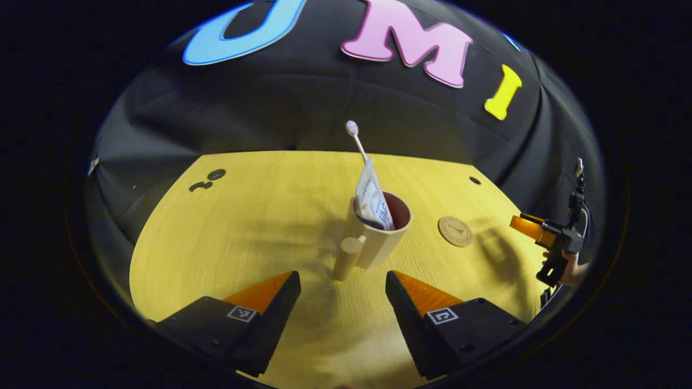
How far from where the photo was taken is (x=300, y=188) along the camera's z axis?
14.01 inches

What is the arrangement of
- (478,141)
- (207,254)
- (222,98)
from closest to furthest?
(207,254)
(222,98)
(478,141)

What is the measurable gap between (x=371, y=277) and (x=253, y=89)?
48.5cm

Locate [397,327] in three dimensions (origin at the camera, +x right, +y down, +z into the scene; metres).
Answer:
(0.067, 0.187, 0.158)

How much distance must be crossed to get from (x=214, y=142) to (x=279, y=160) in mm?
230

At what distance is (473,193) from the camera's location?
1.458 ft

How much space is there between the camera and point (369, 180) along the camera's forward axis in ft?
0.529

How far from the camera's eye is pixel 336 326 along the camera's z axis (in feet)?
0.509

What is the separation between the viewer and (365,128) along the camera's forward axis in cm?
43.3

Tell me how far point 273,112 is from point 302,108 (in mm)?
75

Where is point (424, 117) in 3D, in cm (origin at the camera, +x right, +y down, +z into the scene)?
(22.2, -26.5, 40.4)

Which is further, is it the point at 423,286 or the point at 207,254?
the point at 207,254

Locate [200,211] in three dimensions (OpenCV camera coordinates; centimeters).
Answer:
(-28.8, 2.7, 25.5)

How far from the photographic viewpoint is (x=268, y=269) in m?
0.205

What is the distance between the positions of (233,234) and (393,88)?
486mm

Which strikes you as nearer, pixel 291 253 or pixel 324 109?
pixel 291 253

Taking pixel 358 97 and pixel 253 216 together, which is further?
pixel 358 97

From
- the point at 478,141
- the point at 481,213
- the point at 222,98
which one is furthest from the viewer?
the point at 478,141

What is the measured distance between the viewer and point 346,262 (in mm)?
157

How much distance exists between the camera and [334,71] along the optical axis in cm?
27.8

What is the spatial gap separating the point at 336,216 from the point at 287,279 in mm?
191

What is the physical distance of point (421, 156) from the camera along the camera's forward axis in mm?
545

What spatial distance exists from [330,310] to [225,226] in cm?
22.7
